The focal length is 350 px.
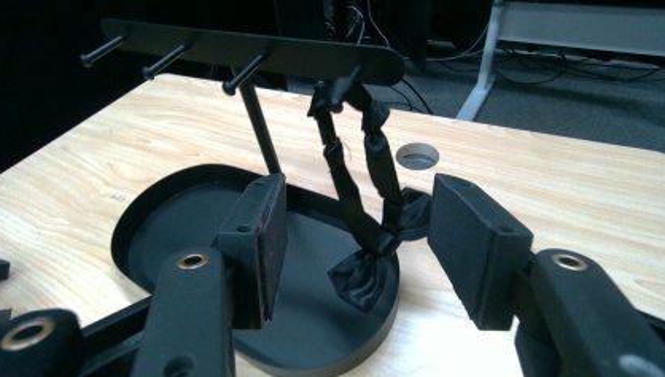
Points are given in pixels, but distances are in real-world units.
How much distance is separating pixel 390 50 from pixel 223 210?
266 mm

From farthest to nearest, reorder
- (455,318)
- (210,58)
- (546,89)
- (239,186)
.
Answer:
(546,89)
(239,186)
(455,318)
(210,58)

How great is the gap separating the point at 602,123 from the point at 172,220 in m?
1.606

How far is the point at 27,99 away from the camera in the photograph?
0.863 metres

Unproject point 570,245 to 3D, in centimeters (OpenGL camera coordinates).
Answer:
(20.6, -5.0, -29.9)

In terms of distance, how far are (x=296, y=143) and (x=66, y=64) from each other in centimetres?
88.9

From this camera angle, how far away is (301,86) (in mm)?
1784

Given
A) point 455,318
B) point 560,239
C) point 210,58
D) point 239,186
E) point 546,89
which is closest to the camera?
point 210,58

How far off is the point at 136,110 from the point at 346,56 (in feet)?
1.696

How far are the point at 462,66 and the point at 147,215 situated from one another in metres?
1.799

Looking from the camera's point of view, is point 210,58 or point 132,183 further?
point 132,183

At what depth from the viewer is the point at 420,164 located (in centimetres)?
40.6

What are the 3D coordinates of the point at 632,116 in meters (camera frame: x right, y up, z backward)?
(1.187, 0.284, -1.367)

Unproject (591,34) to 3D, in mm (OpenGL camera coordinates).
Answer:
(967, 578, -1291)

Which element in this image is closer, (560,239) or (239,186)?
(560,239)

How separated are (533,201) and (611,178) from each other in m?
0.086

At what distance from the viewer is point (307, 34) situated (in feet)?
4.970

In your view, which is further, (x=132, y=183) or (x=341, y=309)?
(x=132, y=183)

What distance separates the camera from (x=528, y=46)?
1739 millimetres

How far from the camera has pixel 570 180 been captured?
0.351 m

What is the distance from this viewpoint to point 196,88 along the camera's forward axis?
60.9 cm

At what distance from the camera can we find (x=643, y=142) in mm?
1261

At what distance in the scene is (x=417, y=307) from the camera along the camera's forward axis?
278 millimetres
